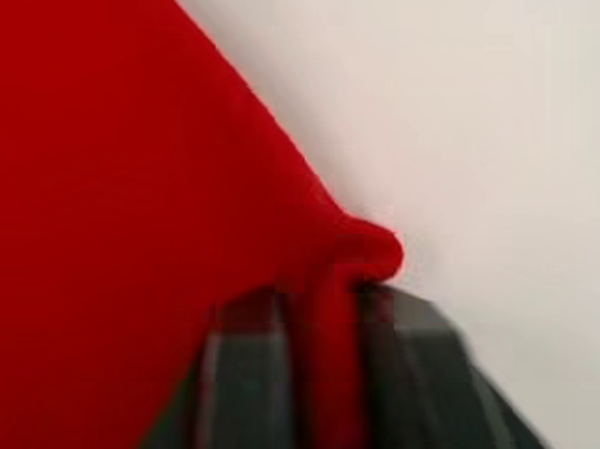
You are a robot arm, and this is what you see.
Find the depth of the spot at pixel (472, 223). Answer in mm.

95

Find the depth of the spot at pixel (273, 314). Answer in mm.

79

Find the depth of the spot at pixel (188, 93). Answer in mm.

104

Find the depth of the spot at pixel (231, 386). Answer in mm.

66

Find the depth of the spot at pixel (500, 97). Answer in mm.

100

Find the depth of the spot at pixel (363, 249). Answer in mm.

94

